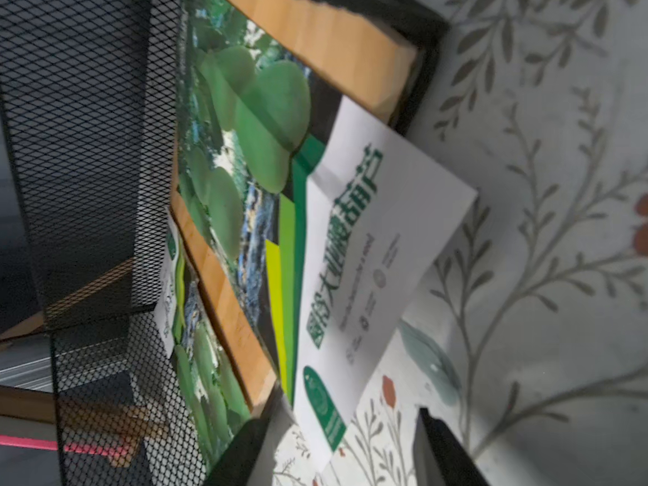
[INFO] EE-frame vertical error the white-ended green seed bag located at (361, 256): up by 3.7 cm
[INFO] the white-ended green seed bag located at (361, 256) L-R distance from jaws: right by 0.3 cm
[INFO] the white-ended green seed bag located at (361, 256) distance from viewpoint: 9.8 cm
